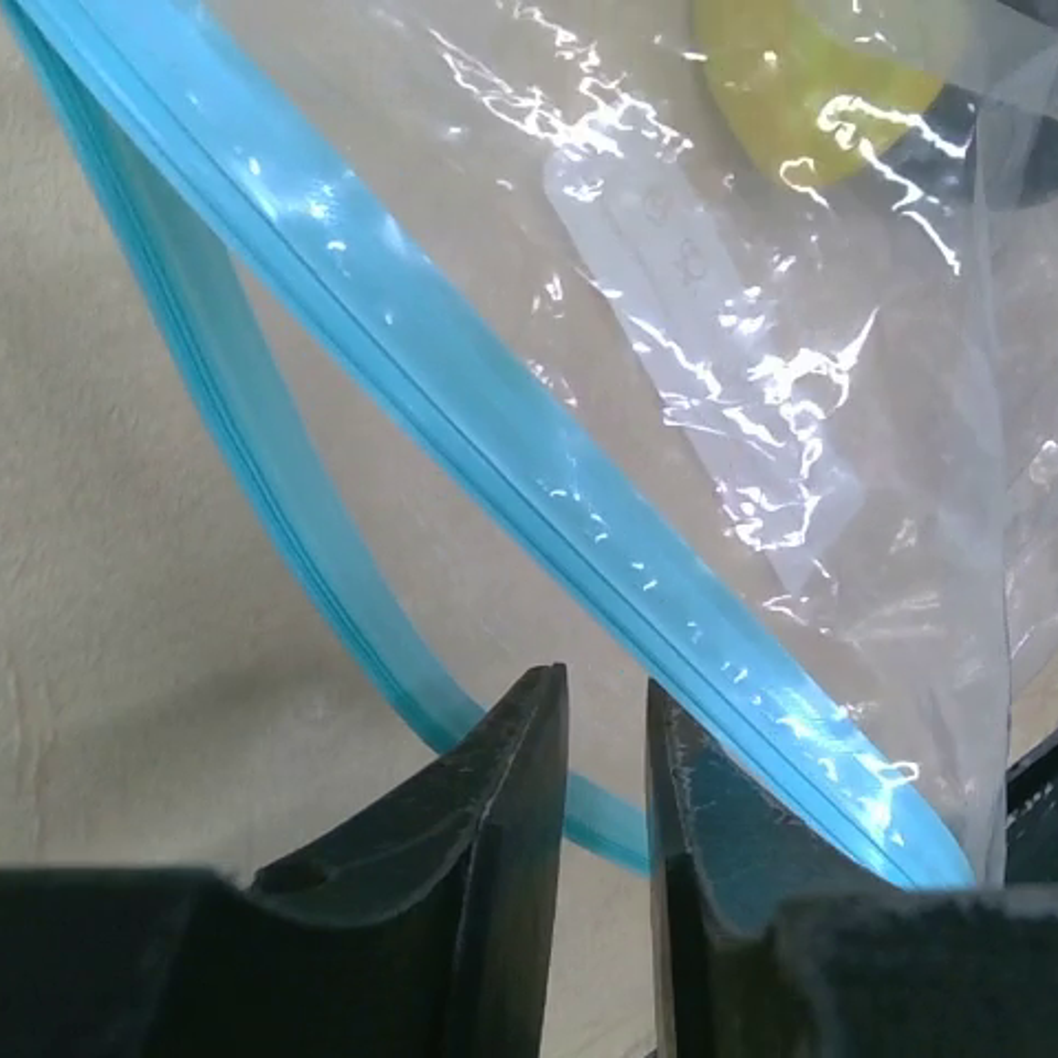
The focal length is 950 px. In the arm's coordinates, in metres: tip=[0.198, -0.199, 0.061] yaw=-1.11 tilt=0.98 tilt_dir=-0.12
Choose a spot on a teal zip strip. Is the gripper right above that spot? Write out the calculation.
Teal zip strip: at (203, 148)
Going straight down, the gripper lands at: (606, 690)
Offset right in the image ≈ -0.062 m
Offset up in the image ≈ 0.064 m
Image right, in the arm's axes = (cos(yaw), sin(yaw)) = (cos(-1.11), sin(-1.11)) = (0.445, -0.896)
Image up, in the arm's axes = (-sin(yaw), cos(yaw)) = (0.896, 0.445)
Move = offset right × image right + offset up × image up = -0.062 × (0.445, -0.896) + 0.064 × (0.896, 0.445) = (0.030, 0.084) m
Target = tip + move = (0.198, -0.199) + (0.030, 0.084) = (0.228, -0.115) m
Length of the move = √(0.030² + 0.084²) = 0.089 m
Lined up (within 0.02 m)? 0.089 ≥ 0.02, so no
